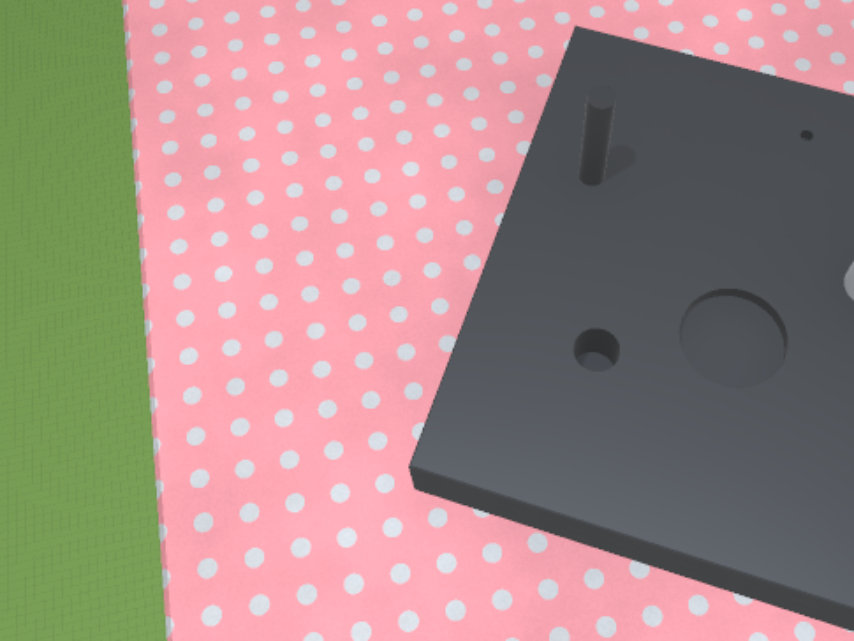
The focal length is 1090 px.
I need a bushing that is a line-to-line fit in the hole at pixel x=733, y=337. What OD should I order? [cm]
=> Approximately 3.3 cm
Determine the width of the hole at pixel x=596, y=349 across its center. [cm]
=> Approximately 1.4 cm
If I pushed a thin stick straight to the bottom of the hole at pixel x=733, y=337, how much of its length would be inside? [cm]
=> Approximately 0.5 cm
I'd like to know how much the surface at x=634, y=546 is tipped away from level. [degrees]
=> Approximately 89°
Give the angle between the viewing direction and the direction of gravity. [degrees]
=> Approximately 25°
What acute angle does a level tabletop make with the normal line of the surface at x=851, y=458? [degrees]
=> Approximately 90°
